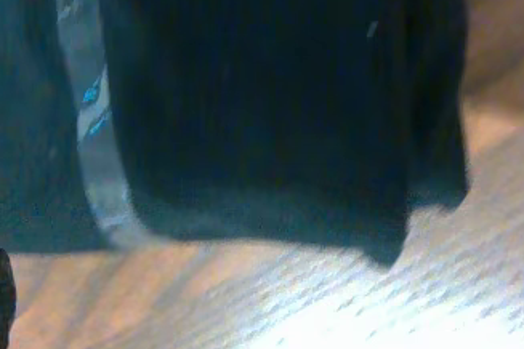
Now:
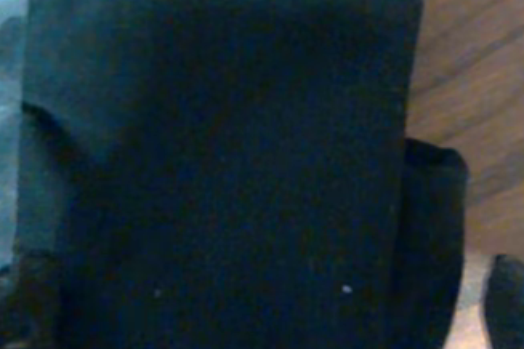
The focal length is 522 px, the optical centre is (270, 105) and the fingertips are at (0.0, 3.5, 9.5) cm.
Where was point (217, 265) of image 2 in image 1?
[270, 46]
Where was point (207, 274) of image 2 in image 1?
[265, 51]
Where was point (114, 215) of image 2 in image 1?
[184, 25]
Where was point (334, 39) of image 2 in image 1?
out of view
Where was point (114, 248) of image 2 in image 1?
[185, 50]
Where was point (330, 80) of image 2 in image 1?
out of view
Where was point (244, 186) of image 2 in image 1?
out of view
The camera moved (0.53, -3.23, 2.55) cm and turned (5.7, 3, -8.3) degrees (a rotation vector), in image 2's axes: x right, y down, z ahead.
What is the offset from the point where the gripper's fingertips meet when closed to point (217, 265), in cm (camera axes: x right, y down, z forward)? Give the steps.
In image 1: (270, 46)
Lens distortion: small
Without the rotation = (270, 46) rotated by (-5.7, -3, 8.3) degrees = (248, 97)
Parallax in y = 97 - 265 = -168 px
Pixels from centre = 97 - 105 = -8 px
Depth = (focal length * move down - pixels from centre * move ahead) / parallax = (522 * (-3.23) - (-8) * 2.55) / (-168) = (-1686.06 - (-20.4)) / (-168) = -1665.66 / (-168) = 9.9 cm
Right of the camera = (x - centre x) * depth / focal length = (217 - 270) * 9.9 / 522 = -1.0 cm
Down from the camera = (y - centre y) * depth / focal length = (265 - 105) * 9.9 / 522 = 3.0 cm
Offset = (right, down, depth) - fingertips = (-1.0, 3.0, 9.9) - (0.0, 3.5, 9.5) = (-1.0, -0.5, 0.4) cm
Between the fingers? maybe
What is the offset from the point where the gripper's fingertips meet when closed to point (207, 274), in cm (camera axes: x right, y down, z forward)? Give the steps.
In image 1: (265, 51)
Lens distortion: small
Without the rotation = (265, 51) rotated by (-5.7, -3, 8.3) degrees = (242, 101)
Parallax in y = 101 - 274 = -173 px
Pixels from centre = 101 - 105 = -4 px
Depth = (focal length * move down - pixels from centre * move ahead) / parallax = (522 * (-3.23) - (-4) * 2.55) / (-173) = (-1686.06 - (-10.2)) / (-173) = -1675.86 / (-173) = 9.7 cm
Right of the camera = (x - centre x) * depth / focal length = (207 - 270) * 9.7 / 522 = -1.2 cm
Down from the camera = (y - centre y) * depth / focal length = (274 - 105) * 9.7 / 522 = 3.1 cm
Offset = (right, down, depth) - fingertips = (-1.2, 3.1, 9.7) - (0.0, 3.5, 9.5) = (-1.2, -0.4, 0.2) cm
Between the fingers? yes
